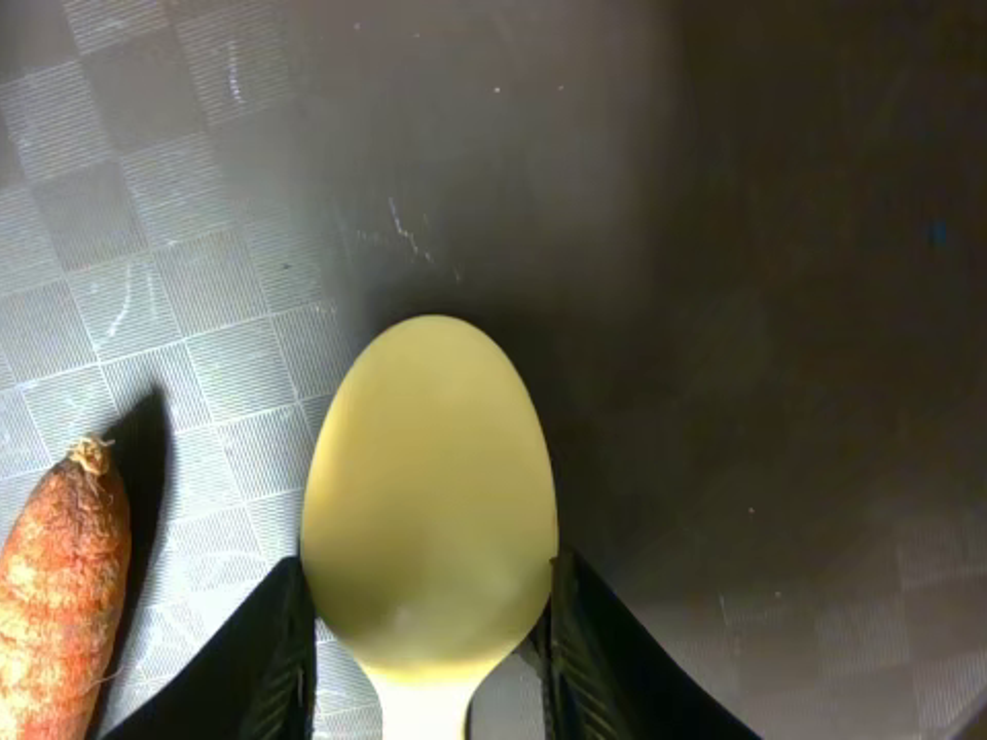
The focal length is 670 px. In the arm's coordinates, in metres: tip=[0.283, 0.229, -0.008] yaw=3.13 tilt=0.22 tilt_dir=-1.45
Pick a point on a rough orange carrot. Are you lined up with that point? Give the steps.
Rough orange carrot: pixel (40, 603)
Going straight down, the gripper lands at: (412, 611)
Gap right in the picture ≈ -0.044 m
Gap up in the picture ≈ 0.008 m
Picture right, in the arm's axes = (cos(yaw), sin(yaw)) = (cos(3.13), sin(3.13)) = (-1.000, 0.012)
Picture up, in the arm's axes = (-sin(yaw), cos(yaw)) = (-0.012, -1.000)
Move = gap right × picture right + gap up × picture up = -0.044 × (-1.000, 0.012) + 0.008 × (-0.012, -1.000) = (0.044, -0.009) m
Goal = tip + move = (0.283, 0.229) + (0.044, -0.009) = (0.327, 0.220) m
Distance to move = √(0.044² + (-0.009)²) = 0.045 m
Lined up (within 0.02 m)? 0.045 ≥ 0.02, so no
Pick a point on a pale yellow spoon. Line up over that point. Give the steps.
Pale yellow spoon: pixel (428, 494)
Going straight down, the gripper lands at: (412, 611)
Gap right in the picture ≈ 0.002 m
Gap up in the picture ≈ 0.020 m
Picture right, in the arm's axes = (cos(yaw), sin(yaw)) = (cos(3.13), sin(3.13)) = (-1.000, 0.012)
Picture up, in the arm's axes = (-sin(yaw), cos(yaw)) = (-0.012, -1.000)
Move = gap right × picture right + gap up × picture up = 0.002 × (-1.000, 0.012) + 0.020 × (-0.012, -1.000) = (-0.002, -0.020) m
Goal = tip + move = (0.283, 0.229) + (-0.002, -0.020) = (0.281, 0.209) m
Distance to move = √((-0.002)² + (-0.020)²) = 0.02010 m
Lined up to begin with (within 0.02 m)? 0.02010 ≥ 0.02, so no
